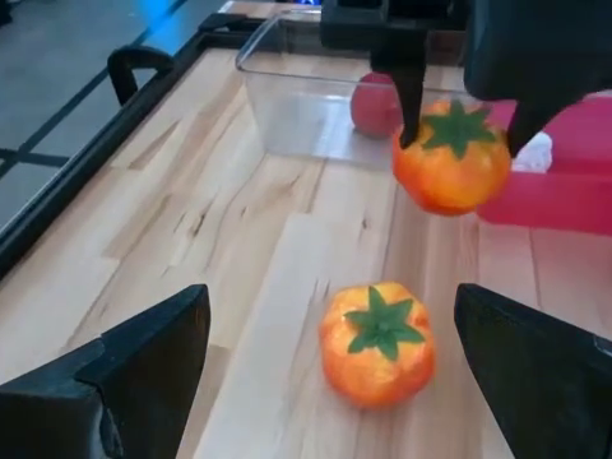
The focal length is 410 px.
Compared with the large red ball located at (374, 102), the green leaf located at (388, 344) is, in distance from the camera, closer.
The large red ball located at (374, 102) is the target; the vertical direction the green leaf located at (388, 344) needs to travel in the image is up.
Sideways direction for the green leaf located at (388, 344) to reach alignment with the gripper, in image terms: left.
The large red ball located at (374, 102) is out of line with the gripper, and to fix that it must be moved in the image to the left.
